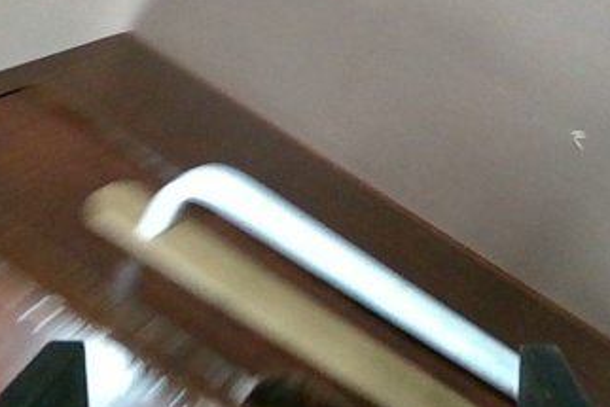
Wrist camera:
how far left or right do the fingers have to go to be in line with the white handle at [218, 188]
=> 3.3 cm to the left
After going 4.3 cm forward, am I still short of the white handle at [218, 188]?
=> yes
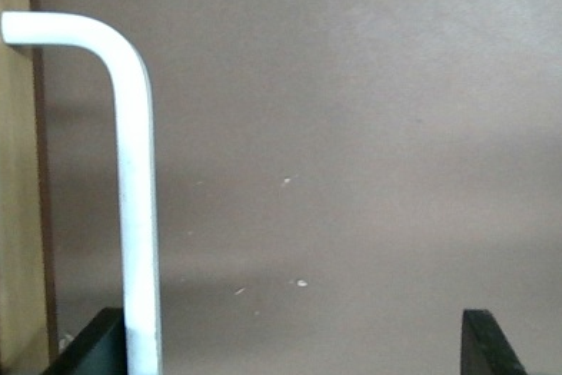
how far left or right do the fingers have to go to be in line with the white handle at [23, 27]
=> 6.3 cm to the left
